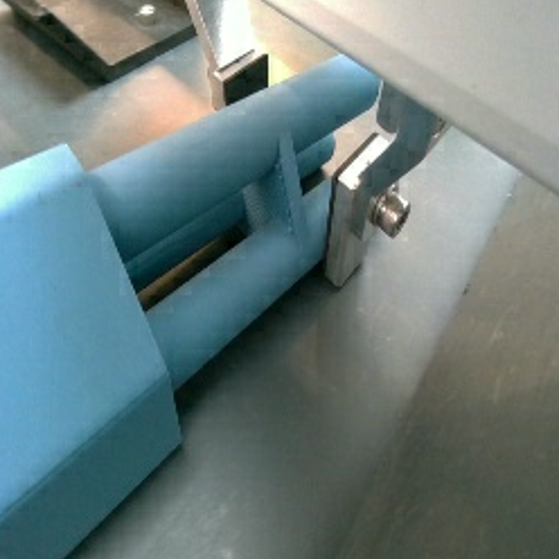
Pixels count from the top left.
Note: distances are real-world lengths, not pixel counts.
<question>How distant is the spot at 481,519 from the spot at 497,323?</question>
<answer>5.1 cm</answer>
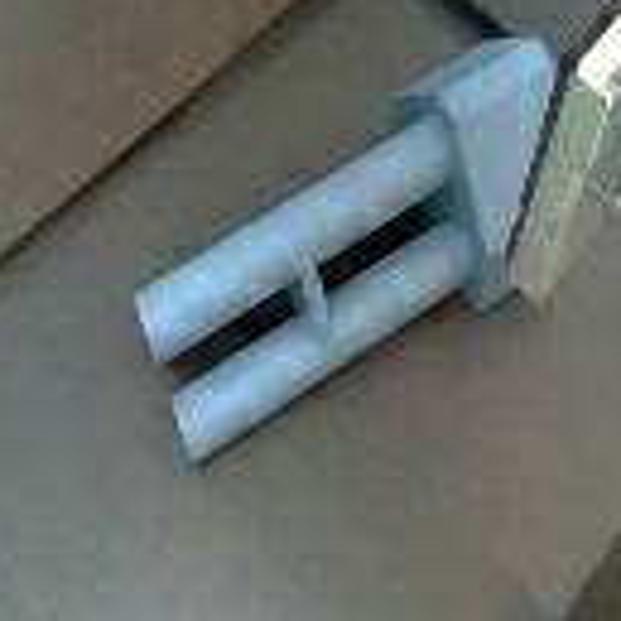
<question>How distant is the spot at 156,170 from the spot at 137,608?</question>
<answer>13.0 cm</answer>
